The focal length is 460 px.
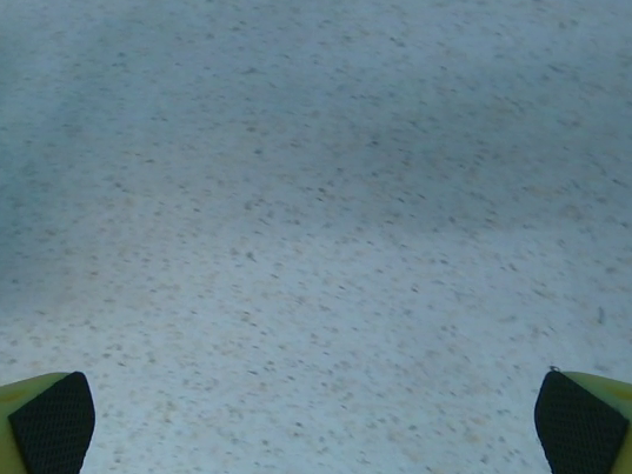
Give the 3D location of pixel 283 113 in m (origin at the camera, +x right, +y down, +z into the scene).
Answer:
(-0.022, -0.081, 0.299)

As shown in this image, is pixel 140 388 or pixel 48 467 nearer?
pixel 48 467

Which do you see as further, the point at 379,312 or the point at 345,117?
the point at 345,117

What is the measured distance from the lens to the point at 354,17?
30.5 cm

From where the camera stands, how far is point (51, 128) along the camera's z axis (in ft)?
1.11

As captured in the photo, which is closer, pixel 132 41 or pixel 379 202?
pixel 379 202

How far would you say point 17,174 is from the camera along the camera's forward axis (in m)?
0.34

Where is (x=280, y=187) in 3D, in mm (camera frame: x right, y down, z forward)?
(-22, -31, 288)

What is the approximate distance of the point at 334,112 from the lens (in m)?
0.29

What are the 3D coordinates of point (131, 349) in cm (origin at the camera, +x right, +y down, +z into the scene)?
(-11.4, 7.0, 28.4)

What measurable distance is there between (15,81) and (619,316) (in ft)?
1.45

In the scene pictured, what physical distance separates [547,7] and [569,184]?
114 mm

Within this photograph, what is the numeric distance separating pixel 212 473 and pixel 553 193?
0.24 meters

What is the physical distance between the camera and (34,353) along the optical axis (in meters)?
0.30

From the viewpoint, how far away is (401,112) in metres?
0.28

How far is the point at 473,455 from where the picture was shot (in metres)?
0.23

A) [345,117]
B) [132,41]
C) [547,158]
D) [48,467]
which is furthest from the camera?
[132,41]

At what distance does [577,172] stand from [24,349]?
35.7 cm

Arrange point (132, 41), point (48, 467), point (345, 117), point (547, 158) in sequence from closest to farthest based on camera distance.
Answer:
point (48, 467)
point (547, 158)
point (345, 117)
point (132, 41)

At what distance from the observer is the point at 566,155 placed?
0.26 m

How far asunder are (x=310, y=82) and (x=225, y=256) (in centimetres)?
12.6

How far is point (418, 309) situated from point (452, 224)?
2.04 inches

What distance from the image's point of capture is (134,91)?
1.080ft
